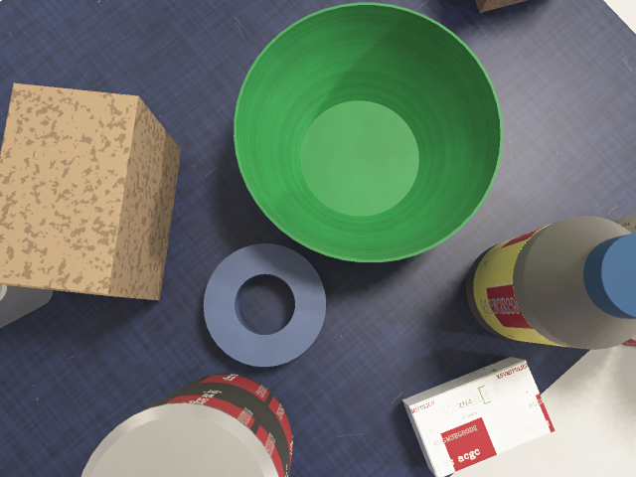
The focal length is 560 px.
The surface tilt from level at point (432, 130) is 52 degrees.
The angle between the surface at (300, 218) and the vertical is 33 degrees.
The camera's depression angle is 82 degrees.
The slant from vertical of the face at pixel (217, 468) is 90 degrees.
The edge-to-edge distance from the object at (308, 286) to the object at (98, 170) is 2.8 cm.
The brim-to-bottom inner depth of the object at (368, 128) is 5.1 cm.
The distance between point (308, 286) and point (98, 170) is 11.9 cm.
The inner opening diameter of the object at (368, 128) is 12.9 cm.
